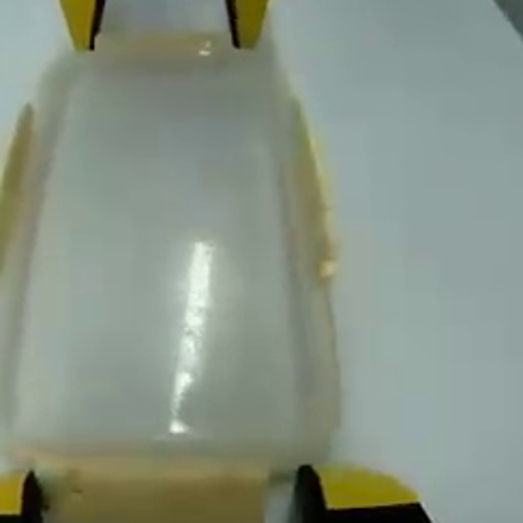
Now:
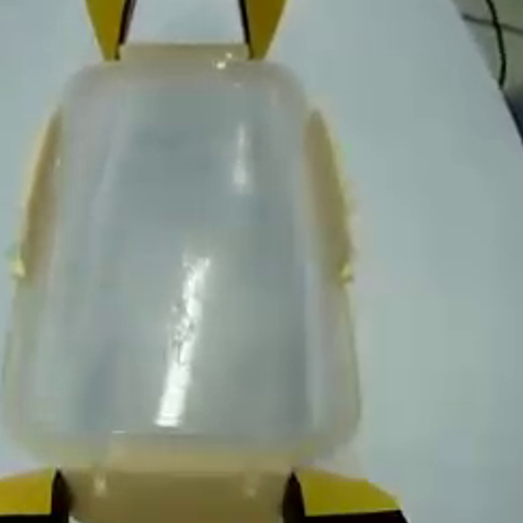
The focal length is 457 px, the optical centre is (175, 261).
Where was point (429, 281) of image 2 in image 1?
out of view
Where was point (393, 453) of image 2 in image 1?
[398, 65]
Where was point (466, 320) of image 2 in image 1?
[428, 11]
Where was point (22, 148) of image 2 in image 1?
out of view
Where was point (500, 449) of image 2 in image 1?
[494, 88]
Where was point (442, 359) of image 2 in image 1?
[416, 24]
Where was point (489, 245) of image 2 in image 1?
out of view
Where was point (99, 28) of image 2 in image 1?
moved
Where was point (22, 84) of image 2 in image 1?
out of view
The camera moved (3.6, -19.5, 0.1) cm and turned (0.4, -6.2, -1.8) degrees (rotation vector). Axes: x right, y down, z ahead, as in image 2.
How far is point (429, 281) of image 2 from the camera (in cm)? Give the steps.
Match in image 1: out of view, so can't triangulate
Depth by eye: about 23.2 cm
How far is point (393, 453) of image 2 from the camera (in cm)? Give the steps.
Match in image 1: (398, 65)
Lens distortion: too large to triangulate
Depth by eye: about 19.3 cm
